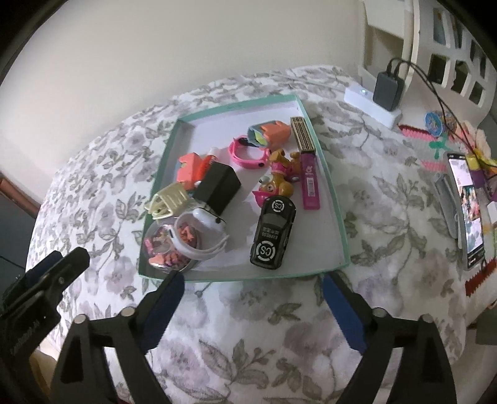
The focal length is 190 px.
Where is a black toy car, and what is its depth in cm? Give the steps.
Pixel: (273, 231)
Endpoints: (264, 268), (282, 196)
Size in pixels = √((282 - 264)² + (268 - 196)²) = 74 px
Real size ≈ 7.2 cm
Depth = focal length · real size / size in pixels = 190 · 7.2 / 74 = 18.5 cm
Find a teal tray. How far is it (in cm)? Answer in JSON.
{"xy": [339, 218], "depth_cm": 18.4}
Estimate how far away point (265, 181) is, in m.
0.199
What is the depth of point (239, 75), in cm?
41.8
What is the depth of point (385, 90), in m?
0.207
